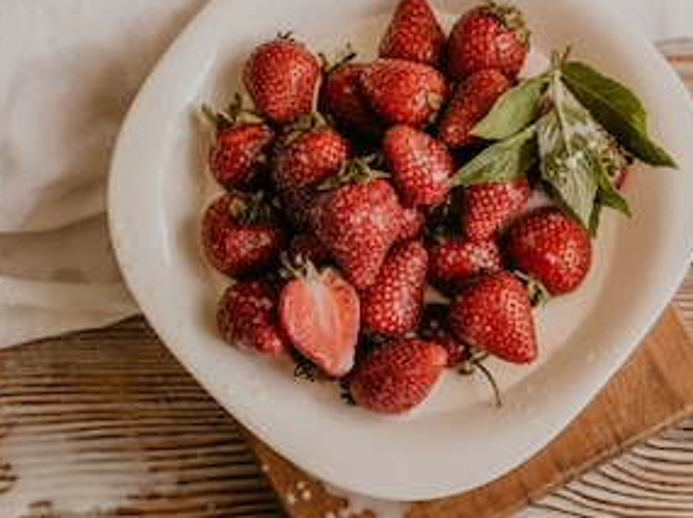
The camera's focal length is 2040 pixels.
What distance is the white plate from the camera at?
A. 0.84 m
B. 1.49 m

A.

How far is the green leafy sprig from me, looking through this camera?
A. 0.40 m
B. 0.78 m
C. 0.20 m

B.

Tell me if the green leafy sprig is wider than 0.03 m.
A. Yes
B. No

A.

